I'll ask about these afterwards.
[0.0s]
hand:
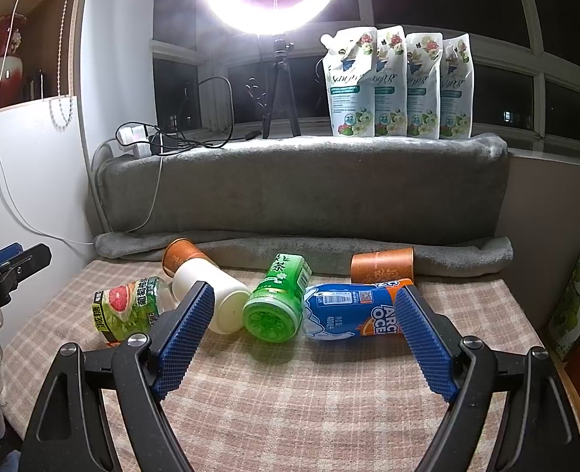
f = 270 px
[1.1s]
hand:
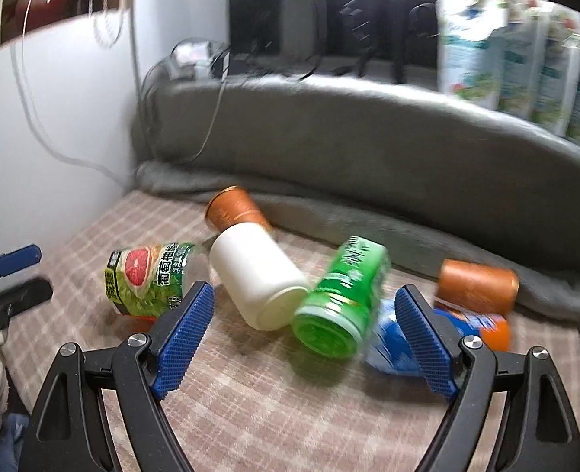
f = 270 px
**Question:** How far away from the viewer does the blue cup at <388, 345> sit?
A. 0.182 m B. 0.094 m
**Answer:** A

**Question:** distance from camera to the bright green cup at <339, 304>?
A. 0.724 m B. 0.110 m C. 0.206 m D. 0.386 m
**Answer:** C

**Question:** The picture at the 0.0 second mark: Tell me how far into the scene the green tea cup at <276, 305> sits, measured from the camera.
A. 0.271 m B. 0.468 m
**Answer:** A

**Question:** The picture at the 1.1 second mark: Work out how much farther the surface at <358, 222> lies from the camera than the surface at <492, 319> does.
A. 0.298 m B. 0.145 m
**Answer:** B

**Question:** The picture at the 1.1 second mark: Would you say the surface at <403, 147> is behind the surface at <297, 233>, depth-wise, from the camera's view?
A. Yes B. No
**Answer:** B

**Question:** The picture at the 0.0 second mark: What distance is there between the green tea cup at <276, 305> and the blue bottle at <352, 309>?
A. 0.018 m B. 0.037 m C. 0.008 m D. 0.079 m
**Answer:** D

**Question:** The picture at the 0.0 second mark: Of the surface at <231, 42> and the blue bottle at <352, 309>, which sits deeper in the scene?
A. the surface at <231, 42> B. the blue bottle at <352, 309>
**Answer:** A

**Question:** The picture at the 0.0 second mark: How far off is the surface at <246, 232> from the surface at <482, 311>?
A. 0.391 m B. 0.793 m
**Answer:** A

